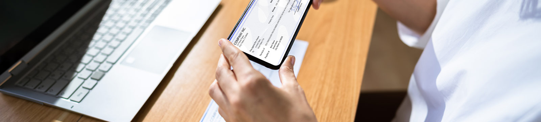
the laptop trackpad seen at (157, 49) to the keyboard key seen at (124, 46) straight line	0.062 m.
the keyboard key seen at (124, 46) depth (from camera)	0.614 m.
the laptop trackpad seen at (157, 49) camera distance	0.616 m.
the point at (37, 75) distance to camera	0.566 m.
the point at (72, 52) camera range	0.610 m.
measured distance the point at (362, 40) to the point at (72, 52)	0.565 m.
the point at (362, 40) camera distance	0.669 m.
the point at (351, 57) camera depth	0.633 m.
